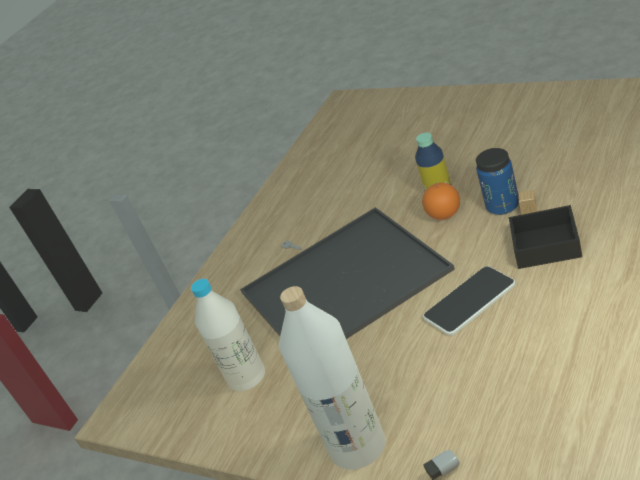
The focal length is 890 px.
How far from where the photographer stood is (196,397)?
1.52 meters

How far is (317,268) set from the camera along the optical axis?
169.0 centimetres

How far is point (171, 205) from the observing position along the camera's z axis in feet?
12.58

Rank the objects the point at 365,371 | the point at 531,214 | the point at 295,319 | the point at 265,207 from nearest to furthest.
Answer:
the point at 295,319 < the point at 365,371 < the point at 531,214 < the point at 265,207

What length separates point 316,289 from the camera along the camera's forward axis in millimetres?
1642

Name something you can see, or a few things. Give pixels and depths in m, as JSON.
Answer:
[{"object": "bottle", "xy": [329, 382], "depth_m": 1.192}]

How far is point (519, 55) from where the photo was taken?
154.65 inches

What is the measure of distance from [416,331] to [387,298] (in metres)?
0.10

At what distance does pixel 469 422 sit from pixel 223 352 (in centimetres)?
40.9

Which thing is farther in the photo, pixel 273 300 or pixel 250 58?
pixel 250 58

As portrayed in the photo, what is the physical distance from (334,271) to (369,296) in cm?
11.2

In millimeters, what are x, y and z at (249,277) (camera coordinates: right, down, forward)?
(-137, 73, 1738)

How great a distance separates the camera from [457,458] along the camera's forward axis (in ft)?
4.07

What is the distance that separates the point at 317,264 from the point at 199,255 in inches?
72.28

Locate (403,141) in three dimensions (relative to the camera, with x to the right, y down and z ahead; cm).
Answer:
(18.3, -21.6, 195.2)

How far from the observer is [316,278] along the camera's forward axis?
1.67 meters

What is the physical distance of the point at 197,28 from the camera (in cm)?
535.4

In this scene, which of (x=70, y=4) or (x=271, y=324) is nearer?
(x=271, y=324)
